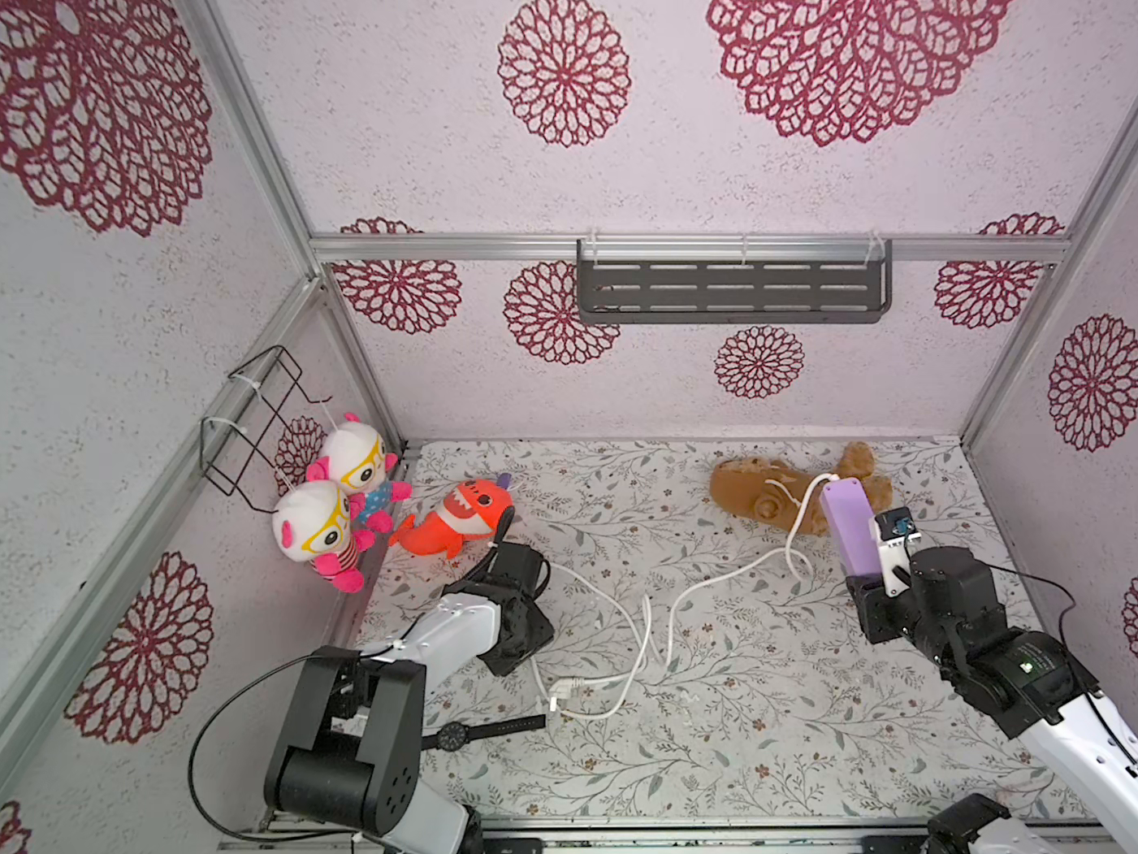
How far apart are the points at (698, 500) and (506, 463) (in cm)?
39.1
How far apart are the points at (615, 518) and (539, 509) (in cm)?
14.2
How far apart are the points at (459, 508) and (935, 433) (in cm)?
97.2
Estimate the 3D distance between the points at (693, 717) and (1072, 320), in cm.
87.5
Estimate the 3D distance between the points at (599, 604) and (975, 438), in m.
0.85
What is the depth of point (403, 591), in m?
1.02
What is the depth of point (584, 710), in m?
0.89
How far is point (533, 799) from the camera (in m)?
0.81
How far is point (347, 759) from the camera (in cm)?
45.5
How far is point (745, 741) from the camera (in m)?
0.86
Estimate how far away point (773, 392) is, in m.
1.21
